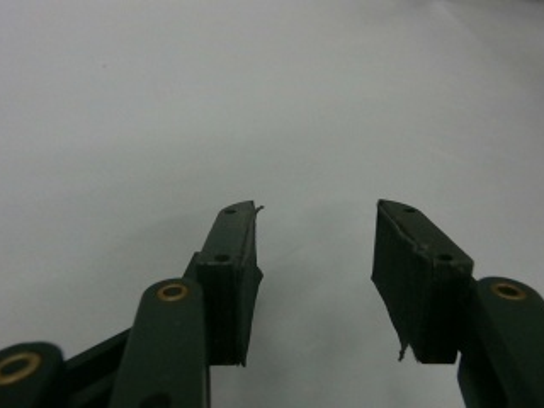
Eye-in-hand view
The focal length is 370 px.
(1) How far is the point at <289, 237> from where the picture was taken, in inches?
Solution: about 5.5 inches
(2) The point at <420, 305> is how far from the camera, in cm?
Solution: about 7.2 centimetres
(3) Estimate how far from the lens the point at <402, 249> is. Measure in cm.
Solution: about 8.2 centimetres
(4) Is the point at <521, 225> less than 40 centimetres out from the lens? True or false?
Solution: true
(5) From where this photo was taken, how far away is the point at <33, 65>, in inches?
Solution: about 6.2 inches
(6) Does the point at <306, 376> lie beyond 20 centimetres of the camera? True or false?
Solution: false
